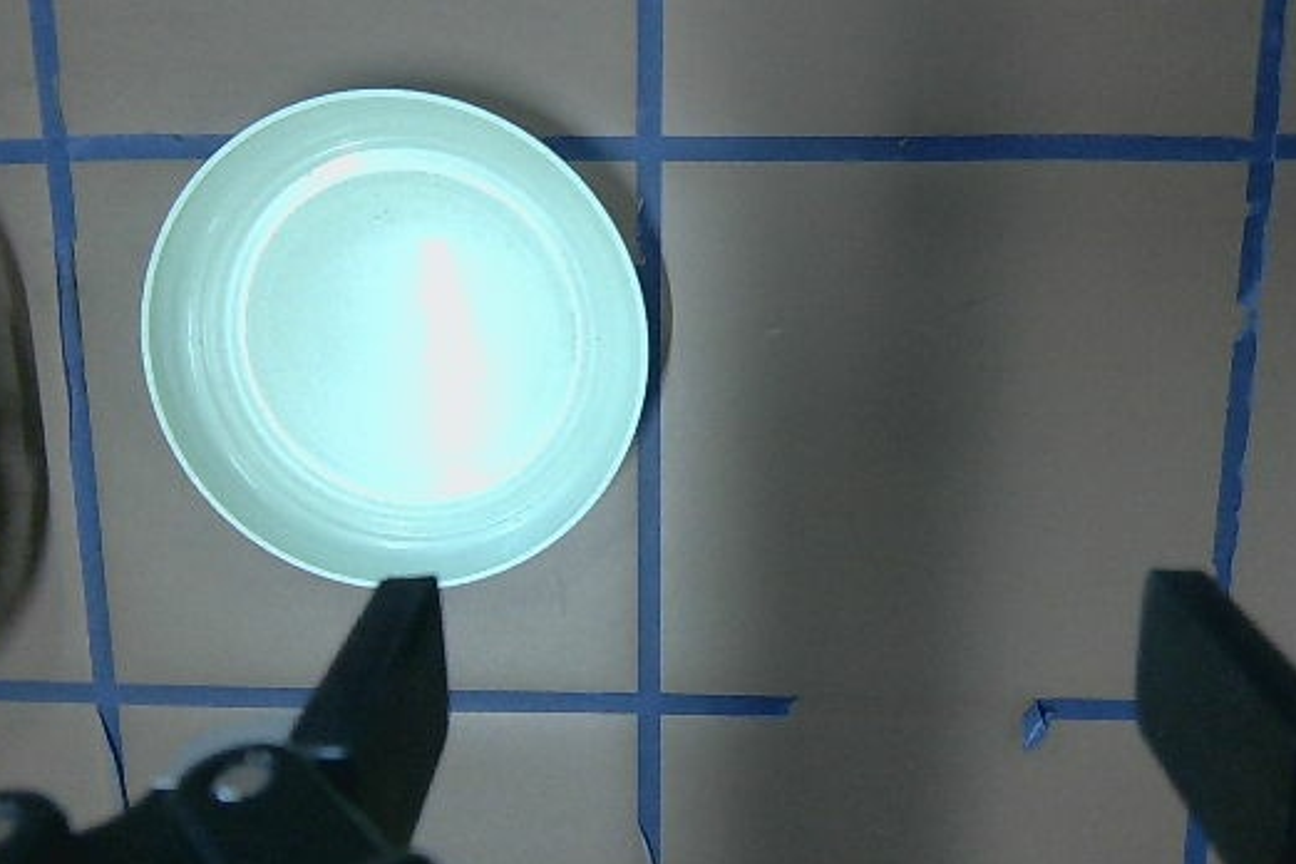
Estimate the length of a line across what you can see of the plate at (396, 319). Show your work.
Real size ≈ 19.8 cm
Opposite edges: (142, 337), (646, 337)
Size in the image = 646 - 142 = 504 px
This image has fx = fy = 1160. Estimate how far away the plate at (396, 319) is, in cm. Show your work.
Depth = focal length × real size / size in the image = 1160 × 19.8 / 504 = 45.6 cm
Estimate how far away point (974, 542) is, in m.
0.48
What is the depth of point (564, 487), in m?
0.47
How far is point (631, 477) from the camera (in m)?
0.48
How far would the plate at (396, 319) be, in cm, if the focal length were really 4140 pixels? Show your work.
Depth = focal length × real size / size in the image = 4140 × 19.8 / 504 = 162.6 cm
